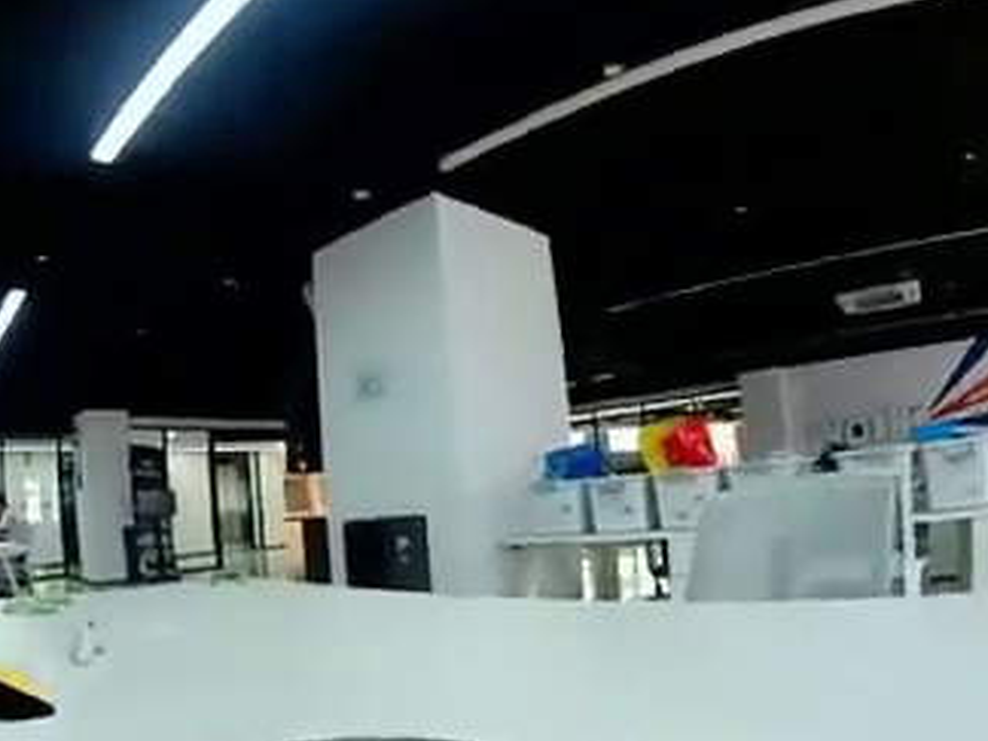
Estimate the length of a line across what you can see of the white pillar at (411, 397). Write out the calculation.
Real size ≈ 142.3 cm
Opposite edges: (320, 402), (566, 389)
Apparent size = sqrt((566 - 320)^2 + (402 - 389)^2) = 246 px
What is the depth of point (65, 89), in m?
2.15
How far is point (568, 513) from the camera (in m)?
2.71
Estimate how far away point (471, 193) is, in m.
3.48
